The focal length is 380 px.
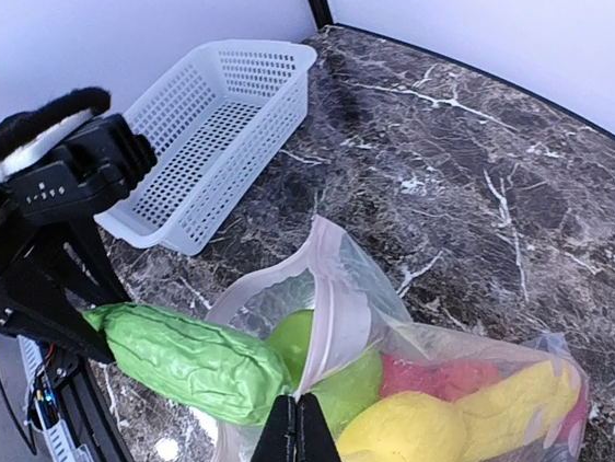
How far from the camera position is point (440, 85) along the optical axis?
0.512 meters

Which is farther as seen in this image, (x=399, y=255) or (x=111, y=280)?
(x=399, y=255)

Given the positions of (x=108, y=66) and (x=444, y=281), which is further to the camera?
(x=108, y=66)

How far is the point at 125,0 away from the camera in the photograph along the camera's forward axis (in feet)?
1.553

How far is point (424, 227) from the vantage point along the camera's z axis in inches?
15.85

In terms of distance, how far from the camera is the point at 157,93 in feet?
1.798

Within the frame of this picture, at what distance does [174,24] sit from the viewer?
55.4 centimetres

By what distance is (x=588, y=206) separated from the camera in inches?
13.80

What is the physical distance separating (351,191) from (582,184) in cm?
29.2

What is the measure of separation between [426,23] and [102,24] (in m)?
0.535

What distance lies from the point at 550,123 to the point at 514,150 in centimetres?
8.3

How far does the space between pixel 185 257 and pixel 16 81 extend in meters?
0.398

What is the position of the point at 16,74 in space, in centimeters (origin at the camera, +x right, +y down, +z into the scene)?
(-44.9, -23.9, 42.2)

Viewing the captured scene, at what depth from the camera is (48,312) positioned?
13.9 cm

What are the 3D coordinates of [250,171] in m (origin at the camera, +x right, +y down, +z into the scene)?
(-0.074, -0.077, 0.474)

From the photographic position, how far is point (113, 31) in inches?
19.39

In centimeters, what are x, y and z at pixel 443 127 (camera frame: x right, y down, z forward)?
(18.4, -13.7, 46.8)

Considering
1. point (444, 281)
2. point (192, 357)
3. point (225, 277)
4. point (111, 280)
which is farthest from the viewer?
point (225, 277)

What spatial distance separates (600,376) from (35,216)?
1.410ft

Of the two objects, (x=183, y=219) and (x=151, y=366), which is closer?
(x=151, y=366)

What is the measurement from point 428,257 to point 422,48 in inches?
16.19

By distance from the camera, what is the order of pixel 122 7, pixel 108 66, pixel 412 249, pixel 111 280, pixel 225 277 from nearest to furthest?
pixel 111 280 → pixel 412 249 → pixel 225 277 → pixel 122 7 → pixel 108 66

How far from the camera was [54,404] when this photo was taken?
0.400 meters
